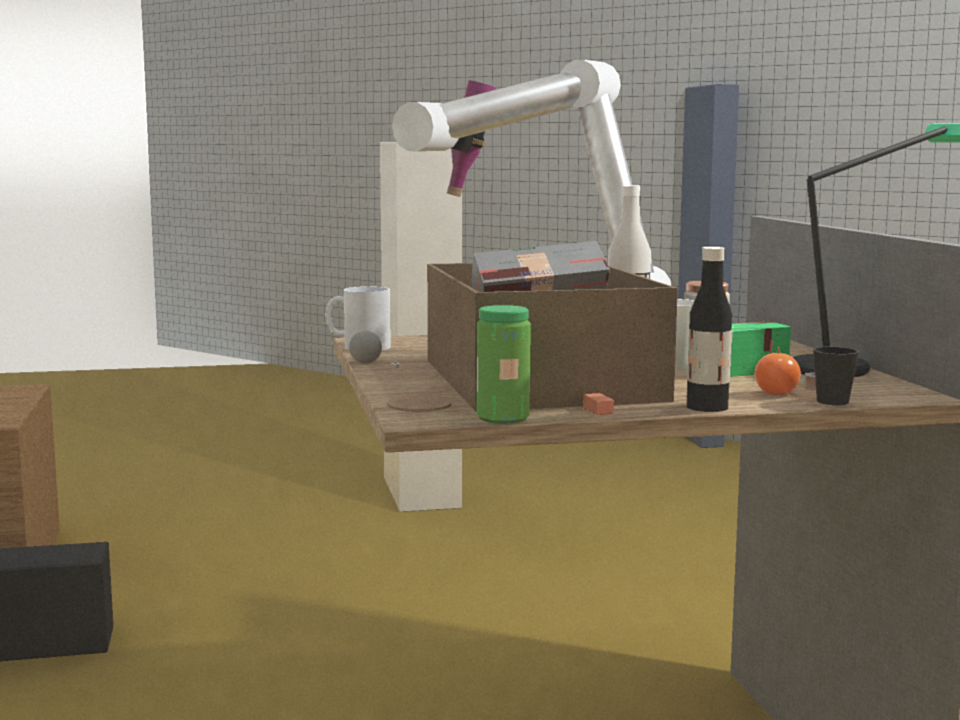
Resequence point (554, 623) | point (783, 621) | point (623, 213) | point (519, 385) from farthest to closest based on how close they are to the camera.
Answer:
1. point (554, 623)
2. point (783, 621)
3. point (623, 213)
4. point (519, 385)

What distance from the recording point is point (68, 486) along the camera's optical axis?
4031 mm

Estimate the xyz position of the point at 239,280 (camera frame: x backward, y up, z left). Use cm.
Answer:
(-630.5, 42.6, 128.8)

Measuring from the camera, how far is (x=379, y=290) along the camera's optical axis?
2205mm

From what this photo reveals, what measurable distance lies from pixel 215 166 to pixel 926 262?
197.21 inches

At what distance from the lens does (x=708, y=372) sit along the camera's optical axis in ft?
5.467

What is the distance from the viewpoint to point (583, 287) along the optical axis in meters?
1.812

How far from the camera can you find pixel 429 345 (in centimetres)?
203.7

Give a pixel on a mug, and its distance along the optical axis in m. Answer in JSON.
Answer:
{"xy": [363, 313], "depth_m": 2.137}

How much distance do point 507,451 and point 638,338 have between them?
9.248 ft

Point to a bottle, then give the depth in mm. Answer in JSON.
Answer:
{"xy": [709, 339], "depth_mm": 1658}

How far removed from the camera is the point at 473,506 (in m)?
3.823

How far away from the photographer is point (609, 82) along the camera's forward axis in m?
2.227

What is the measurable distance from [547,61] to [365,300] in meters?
3.075

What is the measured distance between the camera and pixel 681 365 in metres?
1.987

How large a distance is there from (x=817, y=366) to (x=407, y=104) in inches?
33.93

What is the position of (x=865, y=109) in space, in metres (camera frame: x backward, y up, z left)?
(-4.176, 0.888, -1.367)

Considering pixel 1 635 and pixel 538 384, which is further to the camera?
pixel 1 635

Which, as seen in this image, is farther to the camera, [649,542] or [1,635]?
[649,542]
